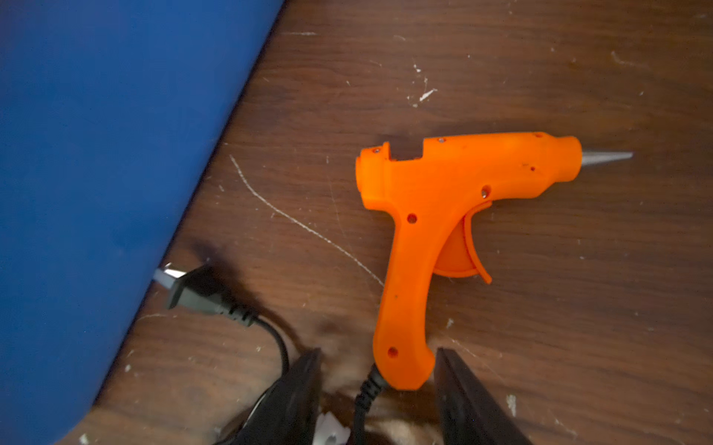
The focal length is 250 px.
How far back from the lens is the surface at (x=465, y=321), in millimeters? 130 mm.
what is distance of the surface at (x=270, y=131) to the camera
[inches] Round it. 6 in.
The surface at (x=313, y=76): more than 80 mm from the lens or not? Yep.
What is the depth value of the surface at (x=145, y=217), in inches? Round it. 5 in.
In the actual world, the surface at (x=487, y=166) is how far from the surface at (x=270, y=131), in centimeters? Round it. 13 cm.
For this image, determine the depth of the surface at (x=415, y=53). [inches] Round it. 6 in.
